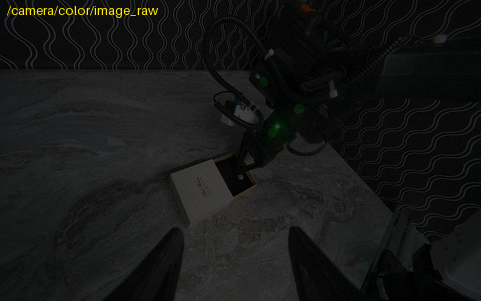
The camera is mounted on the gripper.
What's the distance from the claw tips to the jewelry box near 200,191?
around 0.229m

